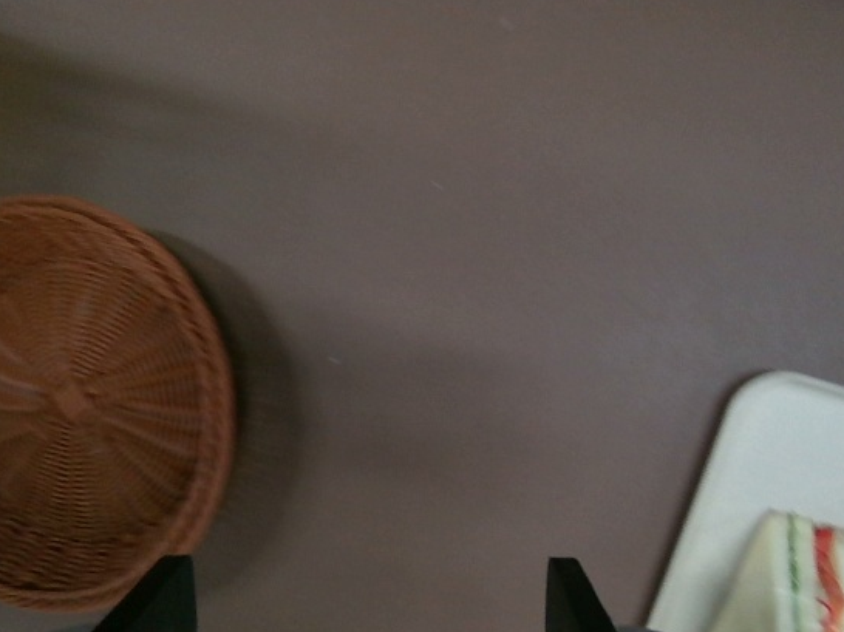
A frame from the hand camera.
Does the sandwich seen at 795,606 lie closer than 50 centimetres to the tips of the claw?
Yes
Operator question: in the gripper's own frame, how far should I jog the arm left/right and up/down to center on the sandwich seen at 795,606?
Right: 24.7 centimetres and down: 12.5 centimetres
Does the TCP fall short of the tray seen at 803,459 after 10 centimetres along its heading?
Yes
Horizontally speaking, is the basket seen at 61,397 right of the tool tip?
No
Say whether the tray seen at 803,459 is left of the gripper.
No
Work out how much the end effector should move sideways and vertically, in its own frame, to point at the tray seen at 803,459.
Right: 25.7 centimetres and down: 3.7 centimetres
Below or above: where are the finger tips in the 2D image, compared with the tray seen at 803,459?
Below
